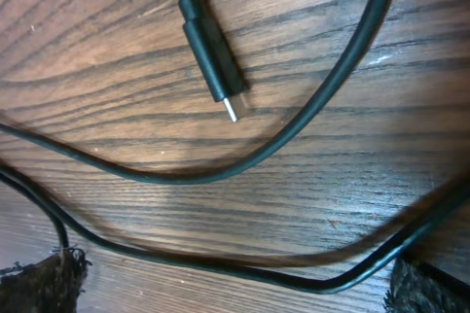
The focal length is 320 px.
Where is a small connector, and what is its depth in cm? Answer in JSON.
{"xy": [201, 29], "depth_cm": 8.8}
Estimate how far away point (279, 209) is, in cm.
11.0
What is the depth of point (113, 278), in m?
0.193
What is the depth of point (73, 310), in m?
0.090
